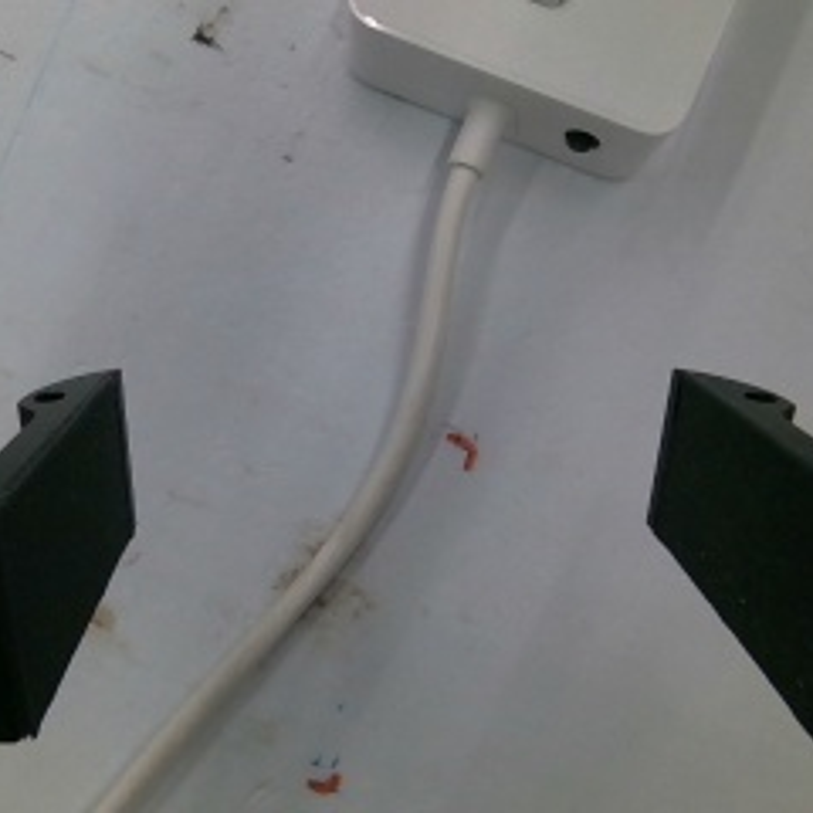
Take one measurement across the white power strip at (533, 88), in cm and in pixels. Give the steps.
Physical span ≈ 7.7 cm
Edges: (384, 88), (696, 88)
Apparent span = 696 - 384 = 312 px
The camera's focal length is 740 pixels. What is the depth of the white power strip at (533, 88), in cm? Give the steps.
Depth = focal length * physical span / apparent span = 740 * 7.7 / 312 = 18.3 cm
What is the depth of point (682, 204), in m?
0.197
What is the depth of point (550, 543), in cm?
19.4
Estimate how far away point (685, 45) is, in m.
0.170
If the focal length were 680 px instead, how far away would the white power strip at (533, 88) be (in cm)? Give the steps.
Depth = focal length * physical span / apparent span = 680 * 7.7 / 312 = 16.8 cm
